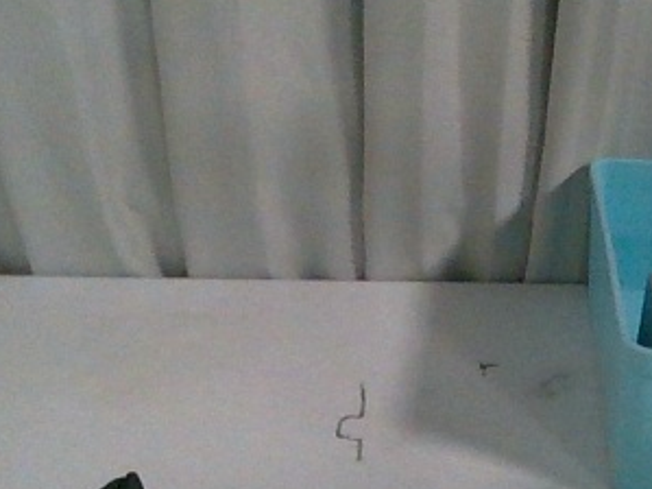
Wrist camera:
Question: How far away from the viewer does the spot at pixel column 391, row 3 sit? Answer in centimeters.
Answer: 53.7cm or so.

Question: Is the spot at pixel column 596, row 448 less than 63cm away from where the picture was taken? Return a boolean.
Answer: true

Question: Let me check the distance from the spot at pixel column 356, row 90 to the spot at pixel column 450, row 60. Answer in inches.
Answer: approx 2.6in

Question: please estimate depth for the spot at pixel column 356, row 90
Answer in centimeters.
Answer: Looks like 58.5cm.

